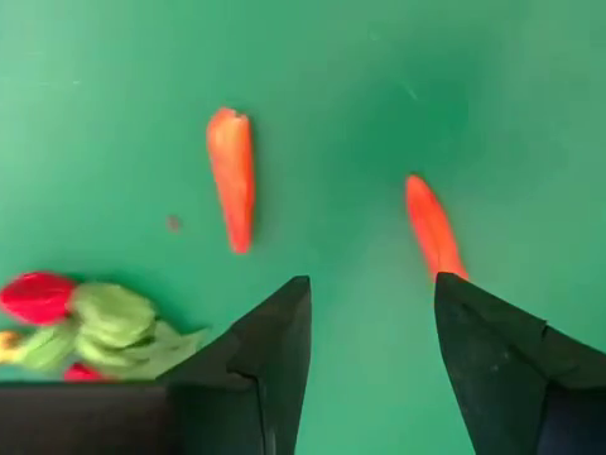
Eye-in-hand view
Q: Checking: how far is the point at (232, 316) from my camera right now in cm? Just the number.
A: 21.6
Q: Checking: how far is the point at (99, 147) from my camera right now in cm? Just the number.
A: 19.6
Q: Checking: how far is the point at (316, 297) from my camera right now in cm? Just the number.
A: 20.0
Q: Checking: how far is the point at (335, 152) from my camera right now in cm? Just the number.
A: 17.0
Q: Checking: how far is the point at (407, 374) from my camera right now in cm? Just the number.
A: 20.4
